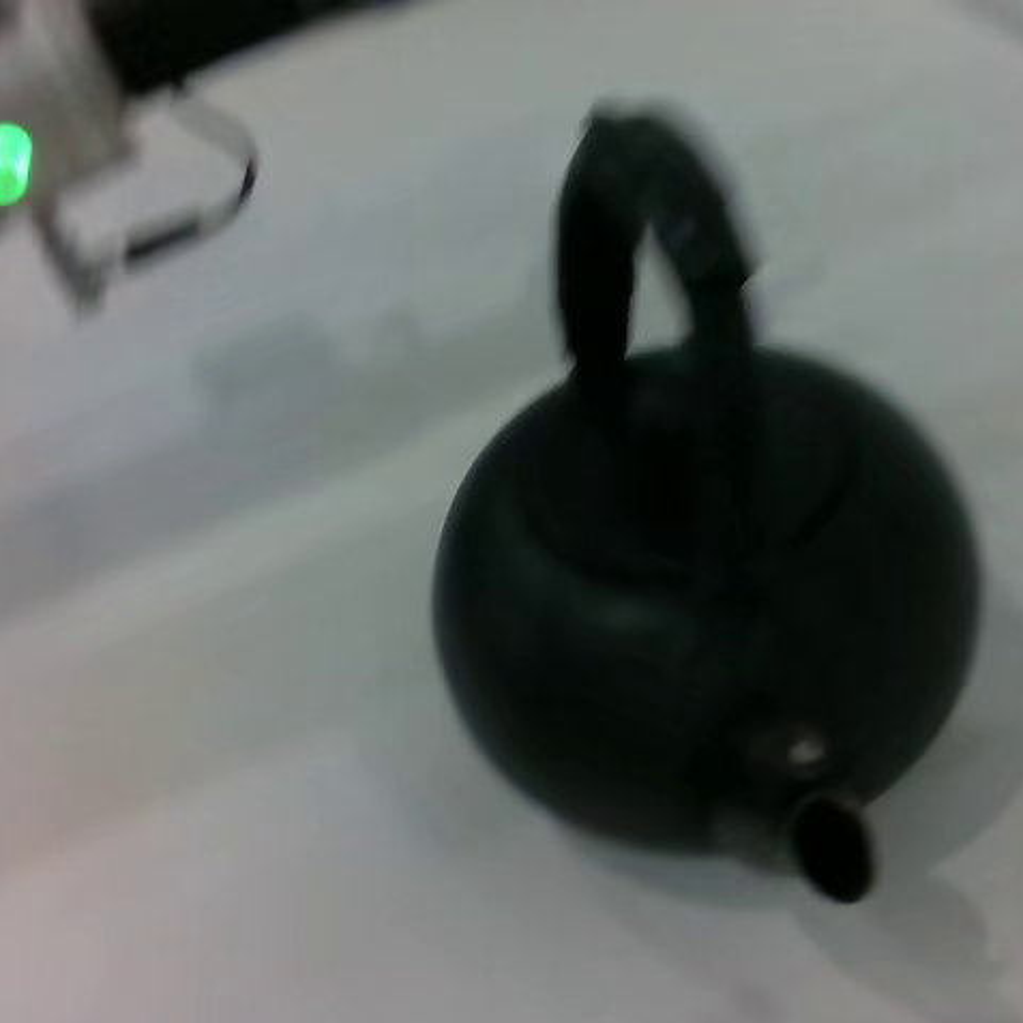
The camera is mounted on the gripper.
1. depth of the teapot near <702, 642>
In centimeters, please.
Close to 25.2 cm.
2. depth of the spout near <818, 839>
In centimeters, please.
Close to 23.2 cm.
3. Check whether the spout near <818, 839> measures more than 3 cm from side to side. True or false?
False
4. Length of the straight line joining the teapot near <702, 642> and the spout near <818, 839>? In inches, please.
They're about 1.7 in apart.
